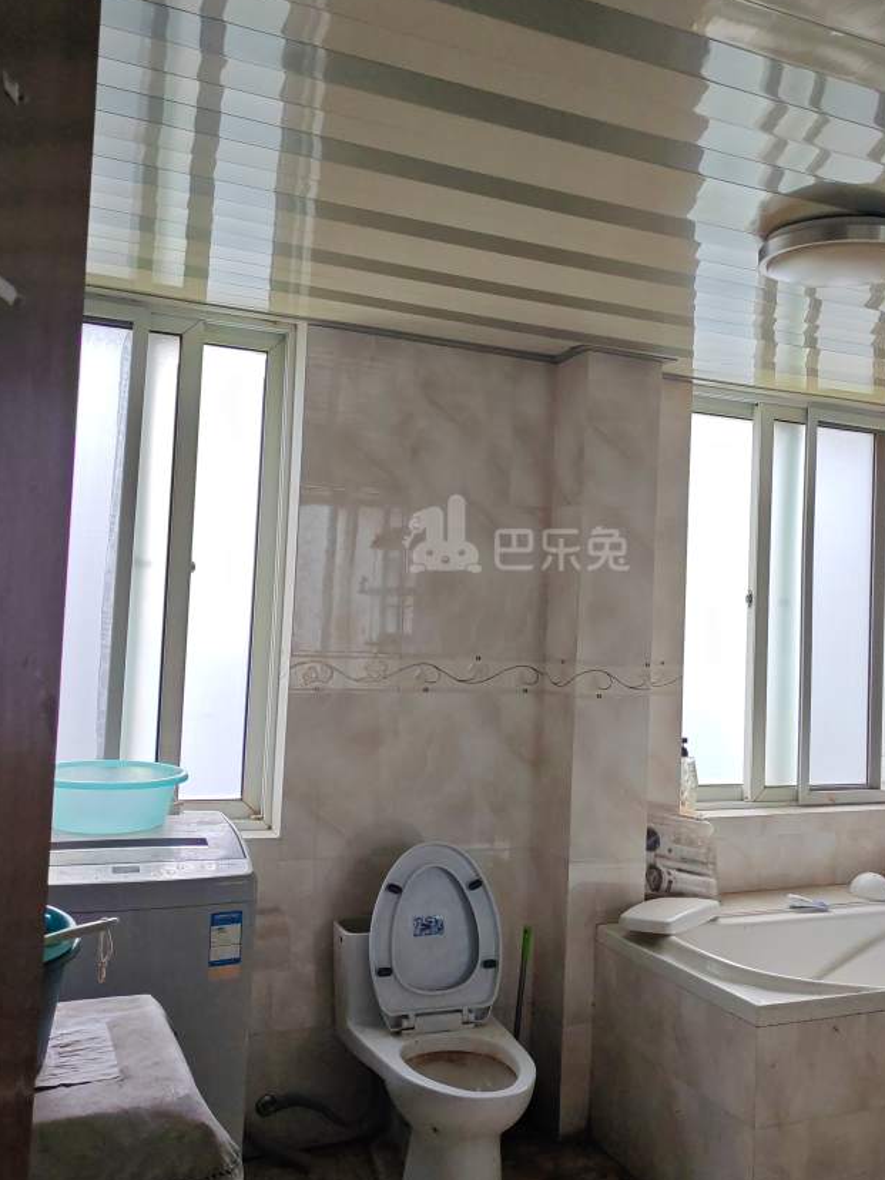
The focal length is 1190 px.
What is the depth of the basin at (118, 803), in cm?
266.0
